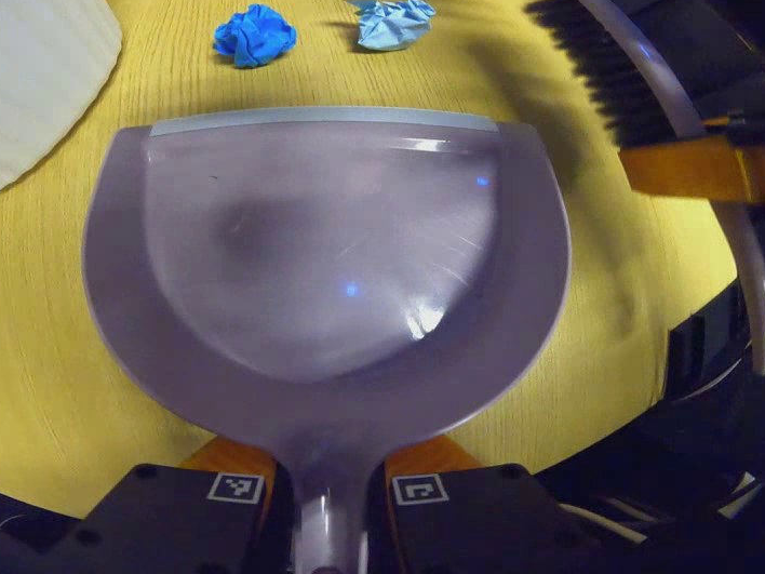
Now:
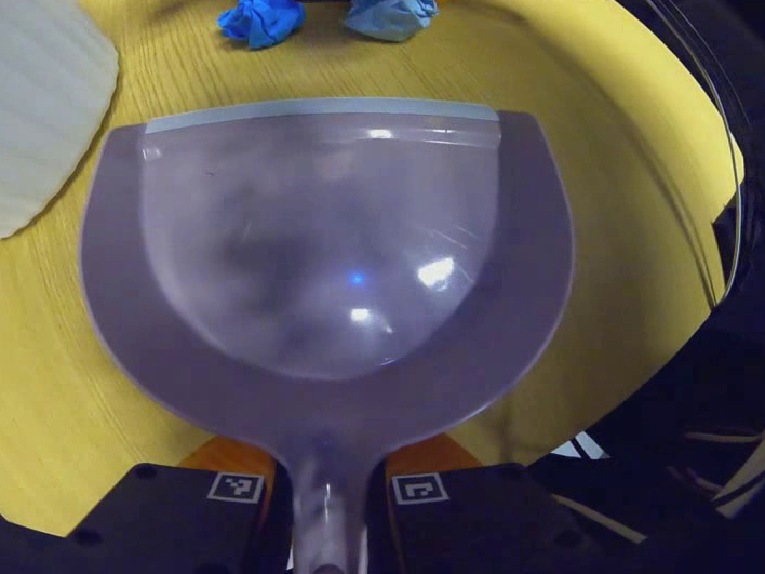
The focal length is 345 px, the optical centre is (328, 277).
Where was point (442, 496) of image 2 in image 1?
on the gripper
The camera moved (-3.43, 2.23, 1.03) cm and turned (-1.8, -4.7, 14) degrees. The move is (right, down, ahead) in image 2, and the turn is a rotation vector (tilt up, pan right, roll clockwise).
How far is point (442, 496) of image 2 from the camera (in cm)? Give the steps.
In image 1: it moves with the camera, so can't triangulate
Depth by eye ≈ 6.6 cm
